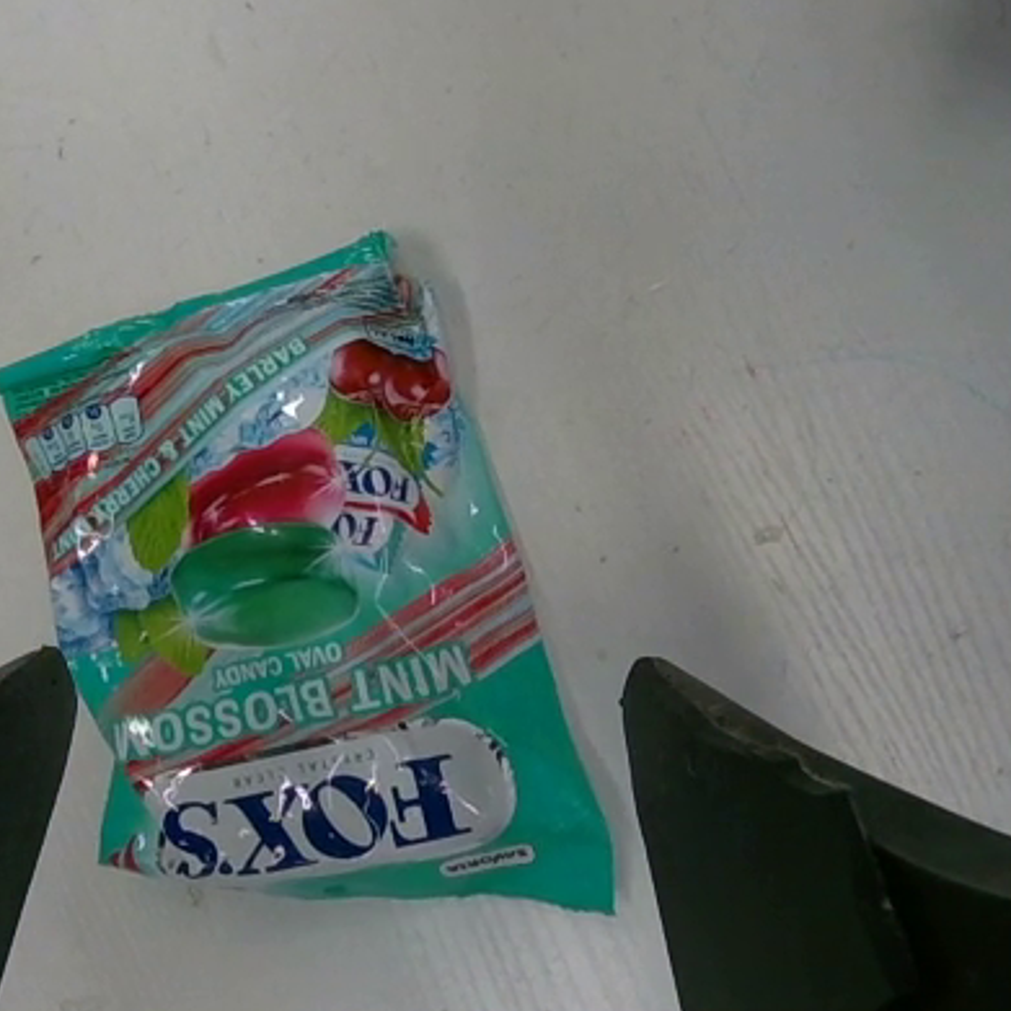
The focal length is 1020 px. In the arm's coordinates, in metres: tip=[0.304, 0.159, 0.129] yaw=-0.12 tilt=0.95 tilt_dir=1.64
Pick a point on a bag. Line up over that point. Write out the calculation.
Bag: pixel (298, 624)
Going straight down, the gripper lands at: (462, 655)
Gap right in the image ≈ -0.041 m
Gap up in the image ≈ 0.007 m
Image right, in the arm's axes = (cos(yaw), sin(yaw)) = (cos(-0.12), sin(-0.12)) = (0.993, -0.120)
Image up, in the arm's axes = (-sin(yaw), cos(yaw)) = (0.120, 0.993)
Move = gap right × image right + gap up × image up = -0.041 × (0.993, -0.120) + 0.007 × (0.120, 0.993) = (-0.040, 0.012) m
Target = tip + move = (0.304, 0.159) + (-0.040, 0.012) = (0.264, 0.171) m
Distance to move = √((-0.040)² + 0.012²) = 0.042 m
Lined up before the move (within 0.02 m)? 0.042 ≥ 0.02, so no
